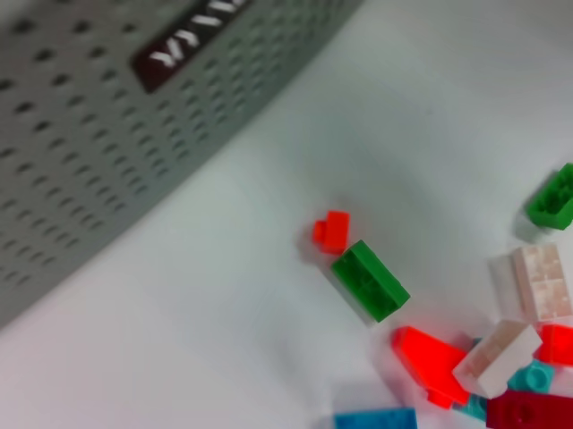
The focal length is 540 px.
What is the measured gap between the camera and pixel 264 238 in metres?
0.238

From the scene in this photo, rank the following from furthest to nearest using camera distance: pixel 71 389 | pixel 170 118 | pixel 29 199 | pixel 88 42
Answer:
pixel 71 389
pixel 170 118
pixel 29 199
pixel 88 42

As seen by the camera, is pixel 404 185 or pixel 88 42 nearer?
pixel 88 42

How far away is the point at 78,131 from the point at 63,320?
0.361 feet

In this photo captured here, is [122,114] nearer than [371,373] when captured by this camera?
Yes

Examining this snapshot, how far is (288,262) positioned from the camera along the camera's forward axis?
236 mm

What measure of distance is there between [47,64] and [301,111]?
149 millimetres

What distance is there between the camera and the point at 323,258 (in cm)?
23.7

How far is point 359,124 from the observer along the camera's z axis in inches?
9.93

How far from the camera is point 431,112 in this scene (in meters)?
0.255

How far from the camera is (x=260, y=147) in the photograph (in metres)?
0.247

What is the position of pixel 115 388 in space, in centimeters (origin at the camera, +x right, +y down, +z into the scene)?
(-6.6, 6.9, 22.1)

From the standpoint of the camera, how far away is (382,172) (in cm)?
24.7

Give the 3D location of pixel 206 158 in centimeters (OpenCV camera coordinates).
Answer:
(-3.2, -2.5, 23.2)

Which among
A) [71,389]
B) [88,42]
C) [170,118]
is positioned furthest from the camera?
[71,389]

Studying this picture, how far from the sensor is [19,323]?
224 millimetres

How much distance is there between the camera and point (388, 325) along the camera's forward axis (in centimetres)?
23.1

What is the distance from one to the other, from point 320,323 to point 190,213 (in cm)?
7.4

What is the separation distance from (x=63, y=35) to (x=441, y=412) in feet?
0.639

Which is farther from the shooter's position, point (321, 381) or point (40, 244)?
point (321, 381)

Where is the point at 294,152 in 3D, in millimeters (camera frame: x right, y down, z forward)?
(6, -30, 248)

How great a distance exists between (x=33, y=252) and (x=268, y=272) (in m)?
0.094

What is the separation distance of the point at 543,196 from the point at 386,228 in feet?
0.229
